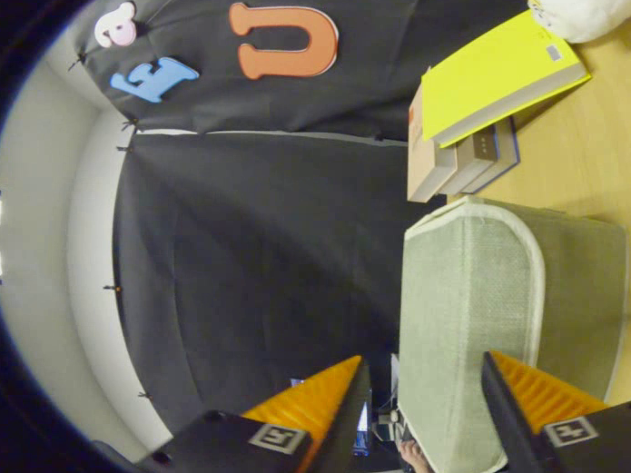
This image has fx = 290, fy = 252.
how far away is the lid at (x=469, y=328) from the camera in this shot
Approx. 13.6 centimetres
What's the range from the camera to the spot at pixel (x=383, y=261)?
Approx. 92.7 centimetres
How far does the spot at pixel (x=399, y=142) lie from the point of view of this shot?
Approx. 91.4 centimetres
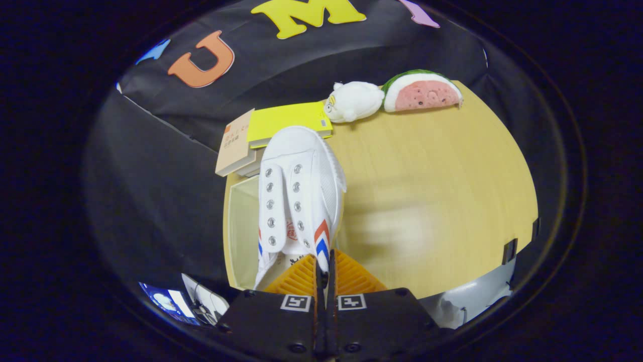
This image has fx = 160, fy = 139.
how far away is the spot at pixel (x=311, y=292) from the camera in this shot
Approx. 8.0 centimetres
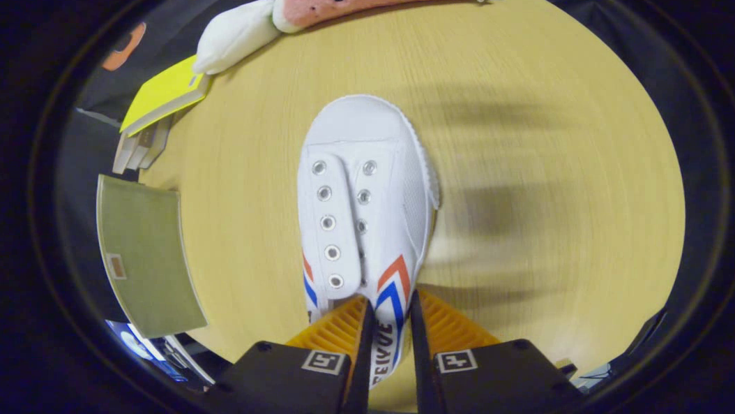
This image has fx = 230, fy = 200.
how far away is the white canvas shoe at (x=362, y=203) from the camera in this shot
Approx. 12.5 centimetres
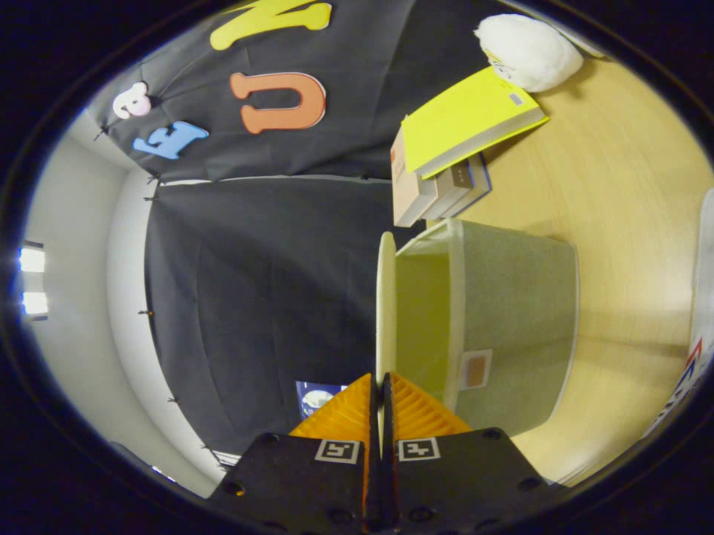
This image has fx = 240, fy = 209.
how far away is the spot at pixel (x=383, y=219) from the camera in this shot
Approx. 91.9 centimetres
